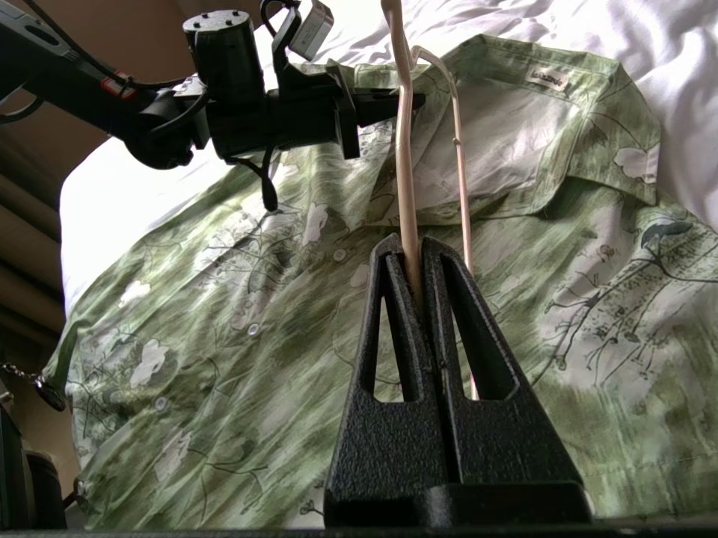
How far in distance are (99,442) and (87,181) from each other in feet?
1.678

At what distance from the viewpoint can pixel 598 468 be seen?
0.822 ft

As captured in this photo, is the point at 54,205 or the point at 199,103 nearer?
the point at 199,103

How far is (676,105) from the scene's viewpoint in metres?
0.377

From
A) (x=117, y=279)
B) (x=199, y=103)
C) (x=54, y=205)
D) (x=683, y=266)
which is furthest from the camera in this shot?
(x=54, y=205)

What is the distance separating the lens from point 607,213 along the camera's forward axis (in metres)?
0.329

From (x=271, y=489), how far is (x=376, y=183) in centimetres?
28.0

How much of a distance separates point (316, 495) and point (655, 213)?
294mm

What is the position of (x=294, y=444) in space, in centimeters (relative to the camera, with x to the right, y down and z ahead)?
(-4.6, 12.7, 34.9)

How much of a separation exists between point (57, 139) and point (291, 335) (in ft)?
4.689

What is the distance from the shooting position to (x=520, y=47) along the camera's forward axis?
18.63 inches

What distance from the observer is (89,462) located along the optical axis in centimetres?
44.1

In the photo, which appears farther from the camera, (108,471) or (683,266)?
(108,471)

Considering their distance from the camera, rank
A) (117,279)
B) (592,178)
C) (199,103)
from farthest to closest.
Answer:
1. (117,279)
2. (199,103)
3. (592,178)

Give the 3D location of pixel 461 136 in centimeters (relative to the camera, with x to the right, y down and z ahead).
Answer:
(10.2, -13.2, 47.6)

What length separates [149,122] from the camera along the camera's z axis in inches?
17.04

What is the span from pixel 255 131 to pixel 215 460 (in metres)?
0.276

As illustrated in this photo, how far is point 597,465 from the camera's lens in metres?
0.252

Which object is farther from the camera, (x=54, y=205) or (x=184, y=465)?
(x=54, y=205)

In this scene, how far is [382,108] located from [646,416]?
0.328m

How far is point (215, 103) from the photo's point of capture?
423 mm

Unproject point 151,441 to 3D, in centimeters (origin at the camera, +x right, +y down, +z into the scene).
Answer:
(-17.7, 14.8, 41.8)

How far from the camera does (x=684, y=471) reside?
0.235 metres
